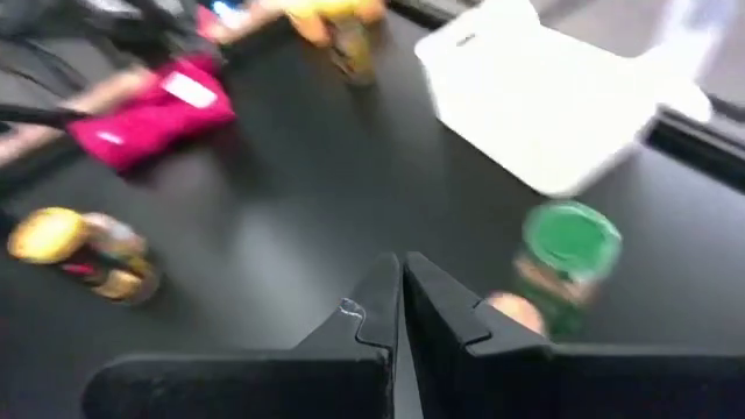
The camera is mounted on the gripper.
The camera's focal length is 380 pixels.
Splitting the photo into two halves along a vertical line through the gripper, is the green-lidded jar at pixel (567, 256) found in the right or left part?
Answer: right
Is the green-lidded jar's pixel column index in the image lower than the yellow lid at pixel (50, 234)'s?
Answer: no
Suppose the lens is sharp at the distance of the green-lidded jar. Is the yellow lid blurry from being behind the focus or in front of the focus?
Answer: behind the focus
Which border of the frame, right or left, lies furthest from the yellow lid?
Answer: right
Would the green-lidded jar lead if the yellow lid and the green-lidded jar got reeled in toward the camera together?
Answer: yes
